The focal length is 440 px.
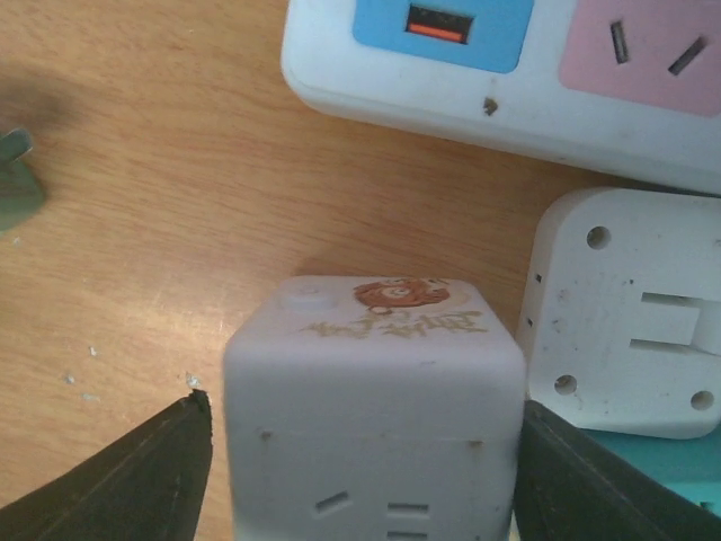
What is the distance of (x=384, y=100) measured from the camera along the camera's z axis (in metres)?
0.091

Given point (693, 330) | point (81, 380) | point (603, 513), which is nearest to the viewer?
point (603, 513)

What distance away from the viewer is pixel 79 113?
0.410ft

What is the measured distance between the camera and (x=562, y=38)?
0.282 feet

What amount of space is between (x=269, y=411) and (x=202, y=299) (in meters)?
0.068

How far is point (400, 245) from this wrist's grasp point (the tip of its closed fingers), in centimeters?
5.3

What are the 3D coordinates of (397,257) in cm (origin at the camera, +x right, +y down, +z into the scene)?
(1.2, -0.3, 12.9)

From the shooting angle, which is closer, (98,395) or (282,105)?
(282,105)

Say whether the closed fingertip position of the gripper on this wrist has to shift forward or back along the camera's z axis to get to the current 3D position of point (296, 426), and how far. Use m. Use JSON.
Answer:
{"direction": "back", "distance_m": 0.017}

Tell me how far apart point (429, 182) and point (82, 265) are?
4.25 inches

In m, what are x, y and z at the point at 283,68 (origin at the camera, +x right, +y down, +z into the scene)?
(-0.016, -0.042, 0.093)

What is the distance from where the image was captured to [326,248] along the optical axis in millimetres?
129

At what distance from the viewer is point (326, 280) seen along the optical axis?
0.408 ft

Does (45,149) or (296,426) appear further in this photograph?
(45,149)

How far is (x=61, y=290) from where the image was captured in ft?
0.451

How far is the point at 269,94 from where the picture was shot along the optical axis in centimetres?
12.1

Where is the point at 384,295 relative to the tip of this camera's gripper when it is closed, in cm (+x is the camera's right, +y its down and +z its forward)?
(0.6, -2.7, 1.3)

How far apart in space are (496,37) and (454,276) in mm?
64

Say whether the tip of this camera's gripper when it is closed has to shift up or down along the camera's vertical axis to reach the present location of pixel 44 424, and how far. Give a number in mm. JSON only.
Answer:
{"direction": "down", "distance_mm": 20}

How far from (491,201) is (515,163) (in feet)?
0.038

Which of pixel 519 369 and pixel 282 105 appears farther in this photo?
pixel 282 105

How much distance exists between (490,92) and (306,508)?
0.290 ft

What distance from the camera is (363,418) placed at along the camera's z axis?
0.252 feet

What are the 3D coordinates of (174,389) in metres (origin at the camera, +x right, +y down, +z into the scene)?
(-0.059, 0.040, 0.143)

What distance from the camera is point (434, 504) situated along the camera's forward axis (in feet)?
0.264

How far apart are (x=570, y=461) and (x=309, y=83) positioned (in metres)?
0.085

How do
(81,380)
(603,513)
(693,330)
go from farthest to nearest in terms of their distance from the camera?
(81,380) → (693,330) → (603,513)
